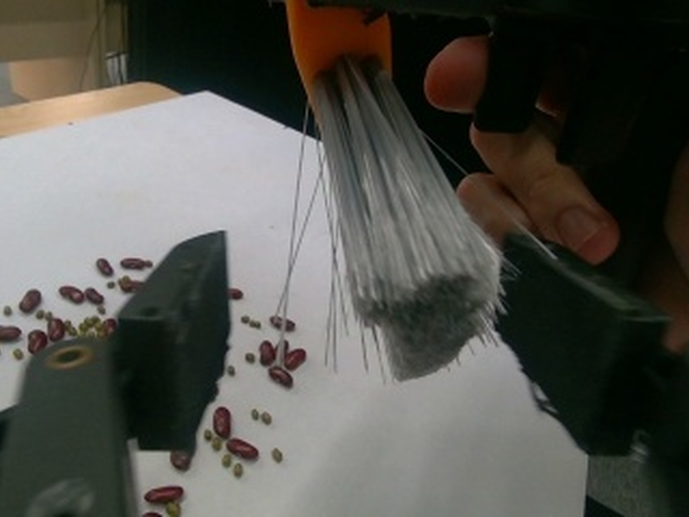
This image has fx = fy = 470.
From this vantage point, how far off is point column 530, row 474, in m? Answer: 0.250 metres
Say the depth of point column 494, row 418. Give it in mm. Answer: 274 millimetres
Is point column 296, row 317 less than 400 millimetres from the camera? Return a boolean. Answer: true
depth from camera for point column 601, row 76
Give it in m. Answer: 0.102 metres
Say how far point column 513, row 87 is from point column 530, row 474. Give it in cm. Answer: 20.8 centimetres
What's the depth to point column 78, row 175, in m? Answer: 0.371 metres
